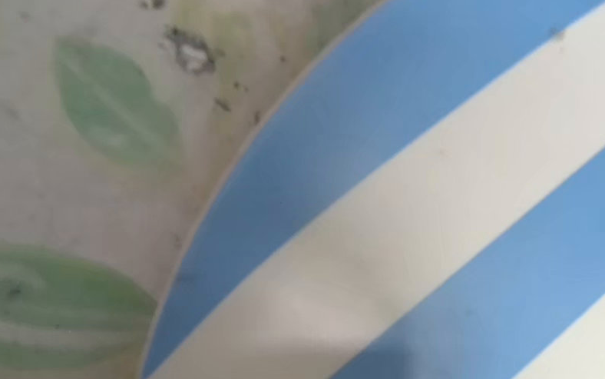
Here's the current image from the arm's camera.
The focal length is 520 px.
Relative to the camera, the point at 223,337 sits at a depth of 9.0 cm.
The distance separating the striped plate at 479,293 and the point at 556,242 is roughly 2.2 cm.
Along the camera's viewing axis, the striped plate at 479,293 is 10.6 cm out.
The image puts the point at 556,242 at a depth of 11.0 cm.
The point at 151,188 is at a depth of 8.9 cm.
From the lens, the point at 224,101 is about 9.0 cm away.
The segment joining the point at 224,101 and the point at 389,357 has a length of 5.6 cm.
